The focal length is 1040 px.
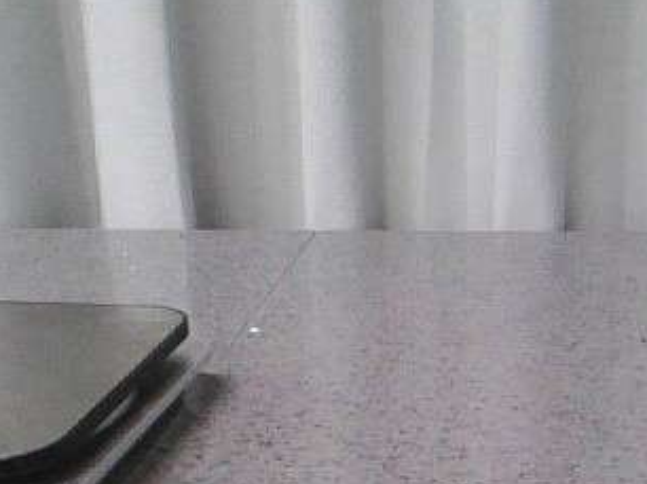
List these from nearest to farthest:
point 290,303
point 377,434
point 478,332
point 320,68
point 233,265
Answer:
point 377,434
point 478,332
point 290,303
point 233,265
point 320,68

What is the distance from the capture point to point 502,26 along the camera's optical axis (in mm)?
685

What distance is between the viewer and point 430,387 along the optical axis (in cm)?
45.5

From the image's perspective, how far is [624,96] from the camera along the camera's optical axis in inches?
27.34

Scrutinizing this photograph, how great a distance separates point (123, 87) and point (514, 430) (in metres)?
0.431

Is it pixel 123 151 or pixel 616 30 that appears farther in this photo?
pixel 123 151

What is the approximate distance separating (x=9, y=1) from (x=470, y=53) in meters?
0.323

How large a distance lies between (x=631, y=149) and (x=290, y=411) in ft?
1.221

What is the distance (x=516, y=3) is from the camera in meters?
0.674

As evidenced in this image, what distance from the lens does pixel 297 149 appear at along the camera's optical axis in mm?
747

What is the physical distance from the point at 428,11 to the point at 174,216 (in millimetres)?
228

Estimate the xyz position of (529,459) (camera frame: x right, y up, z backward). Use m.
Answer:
(0.078, -0.082, -0.386)

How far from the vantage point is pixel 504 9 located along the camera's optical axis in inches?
26.69

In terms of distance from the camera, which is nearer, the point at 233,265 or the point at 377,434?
the point at 377,434

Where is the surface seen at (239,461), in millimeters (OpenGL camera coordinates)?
(-32, -84, -395)

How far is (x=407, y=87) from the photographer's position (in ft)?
2.371

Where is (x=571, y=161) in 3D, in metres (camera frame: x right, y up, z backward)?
(0.170, 0.055, -0.707)

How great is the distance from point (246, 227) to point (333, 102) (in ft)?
0.385

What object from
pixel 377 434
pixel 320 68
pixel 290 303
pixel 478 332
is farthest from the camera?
pixel 320 68

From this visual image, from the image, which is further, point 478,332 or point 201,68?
point 201,68

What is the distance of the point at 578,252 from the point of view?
25.85 inches

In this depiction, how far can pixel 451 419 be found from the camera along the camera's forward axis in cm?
42.3

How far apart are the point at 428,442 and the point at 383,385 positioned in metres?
0.059
